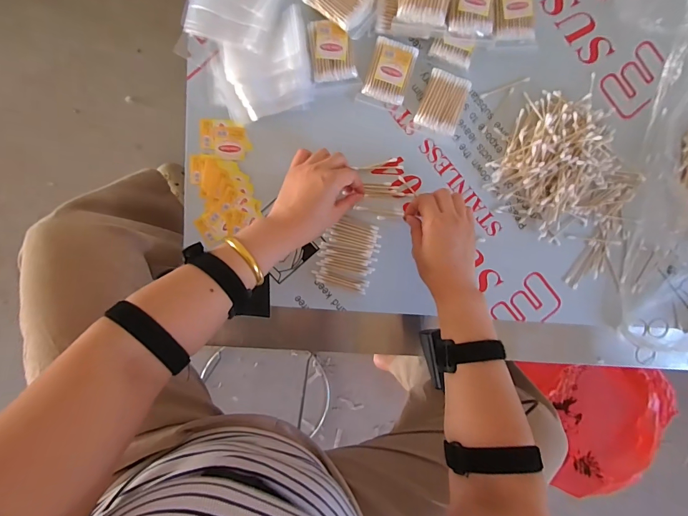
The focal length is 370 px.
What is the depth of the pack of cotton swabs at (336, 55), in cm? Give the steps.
Endpoints: (327, 19), (334, 82)
Real size ≈ 8.1 cm
Apparent size = √((334 - 327)² + (82 - 19)²) = 63 px
Depth = focal length × real size / apparent size = 370 × 8.1 / 63 = 47.6 cm
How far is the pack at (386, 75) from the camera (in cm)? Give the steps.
Endpoints: (398, 41), (380, 101)
Real size ≈ 8.2 cm
Apparent size = √((398 - 380)² + (101 - 41)²) = 63 px
Depth = focal length × real size / apparent size = 370 × 8.2 / 63 = 48.2 cm
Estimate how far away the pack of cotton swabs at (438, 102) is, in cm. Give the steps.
Endpoints: (453, 74), (432, 131)
Real size ≈ 8.1 cm
Apparent size = √((453 - 432)² + (131 - 74)²) = 61 px
Depth = focal length × real size / apparent size = 370 × 8.1 / 61 = 49.1 cm
